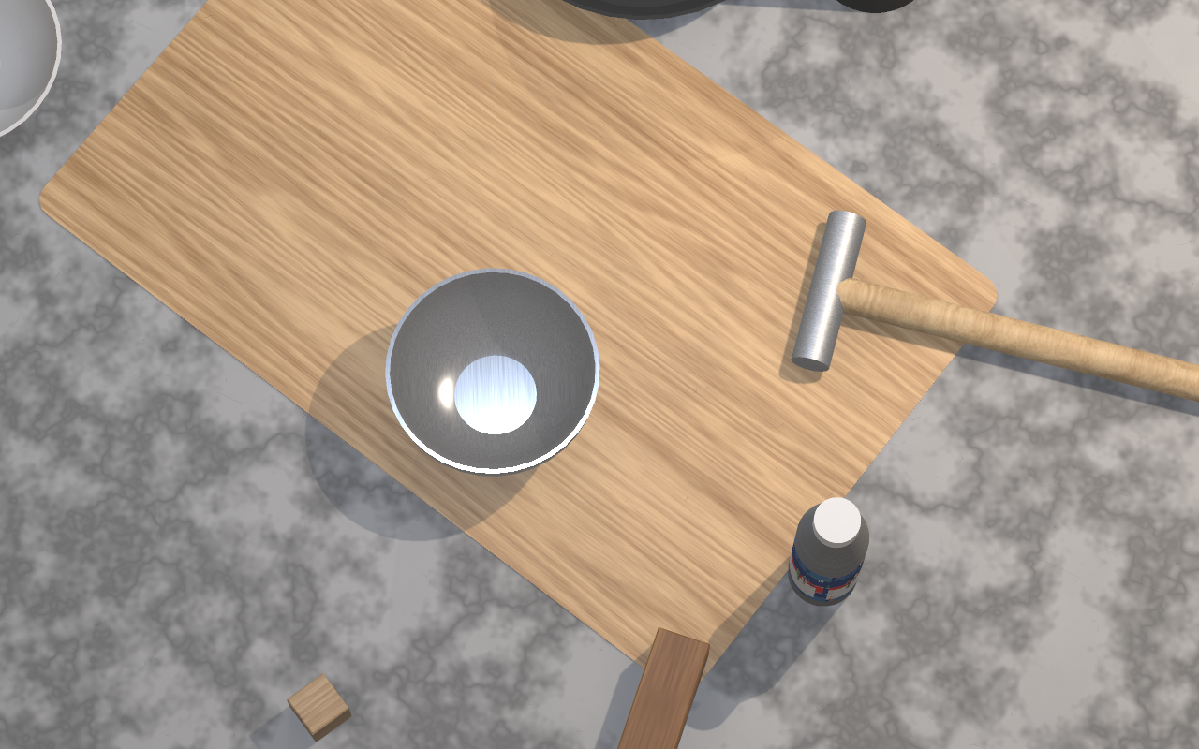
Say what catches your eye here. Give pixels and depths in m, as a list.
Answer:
- hammer (960,323): 2.230 m
- bowl (493,372): 2.242 m

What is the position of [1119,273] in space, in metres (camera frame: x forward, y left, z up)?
(2.267, -0.363, 0.070)

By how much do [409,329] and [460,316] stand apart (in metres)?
0.044

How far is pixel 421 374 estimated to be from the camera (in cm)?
222.7

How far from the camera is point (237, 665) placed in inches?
86.16

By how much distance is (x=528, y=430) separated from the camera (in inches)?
87.74

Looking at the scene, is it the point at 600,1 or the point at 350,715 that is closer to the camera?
the point at 350,715

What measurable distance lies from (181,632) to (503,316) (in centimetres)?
30.7

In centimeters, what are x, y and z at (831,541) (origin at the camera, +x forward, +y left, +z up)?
(206.3, -14.7, -10.6)

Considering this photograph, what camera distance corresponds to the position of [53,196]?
2284mm

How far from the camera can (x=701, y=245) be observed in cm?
227.3

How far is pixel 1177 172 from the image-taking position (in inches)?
90.11

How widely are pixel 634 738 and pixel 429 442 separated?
0.247 metres

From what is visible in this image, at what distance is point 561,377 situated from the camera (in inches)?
87.86

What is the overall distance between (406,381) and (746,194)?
0.278 m

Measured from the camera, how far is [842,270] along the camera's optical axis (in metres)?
2.241

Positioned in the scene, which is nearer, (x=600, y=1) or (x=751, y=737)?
(x=751, y=737)
